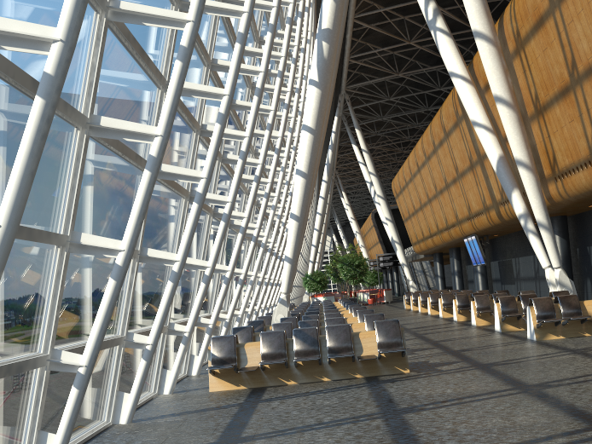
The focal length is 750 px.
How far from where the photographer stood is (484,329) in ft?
64.3

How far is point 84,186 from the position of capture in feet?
24.9

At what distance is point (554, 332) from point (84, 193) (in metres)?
10.9

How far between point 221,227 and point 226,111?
3017mm

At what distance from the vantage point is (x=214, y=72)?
1322cm

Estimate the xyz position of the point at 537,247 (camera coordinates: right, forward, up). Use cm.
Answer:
(680, 2083, -72)

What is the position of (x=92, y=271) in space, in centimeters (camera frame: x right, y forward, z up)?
(-220, 825, -54)

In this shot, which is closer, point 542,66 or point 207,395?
point 207,395

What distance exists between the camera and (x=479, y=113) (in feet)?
72.1

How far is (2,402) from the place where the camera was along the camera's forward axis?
20.7 ft

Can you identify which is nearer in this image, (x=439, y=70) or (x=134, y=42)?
(x=134, y=42)

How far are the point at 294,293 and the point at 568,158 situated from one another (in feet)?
137

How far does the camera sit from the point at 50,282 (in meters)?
7.04

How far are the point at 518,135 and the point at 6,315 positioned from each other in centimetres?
1562

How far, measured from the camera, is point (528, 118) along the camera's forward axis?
19.4m

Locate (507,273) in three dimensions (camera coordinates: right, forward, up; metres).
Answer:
(9.14, 32.08, -2.25)

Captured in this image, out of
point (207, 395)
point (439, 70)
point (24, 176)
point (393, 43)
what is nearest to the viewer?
point (24, 176)

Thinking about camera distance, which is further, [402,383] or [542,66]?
[542,66]

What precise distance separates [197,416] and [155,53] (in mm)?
4614

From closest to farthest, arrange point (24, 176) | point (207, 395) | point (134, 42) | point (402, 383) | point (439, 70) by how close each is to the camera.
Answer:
point (24, 176) → point (134, 42) → point (402, 383) → point (207, 395) → point (439, 70)

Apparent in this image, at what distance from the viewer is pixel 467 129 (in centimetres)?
2570

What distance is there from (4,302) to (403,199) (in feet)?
133

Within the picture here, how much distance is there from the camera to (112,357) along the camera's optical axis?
9.55 m
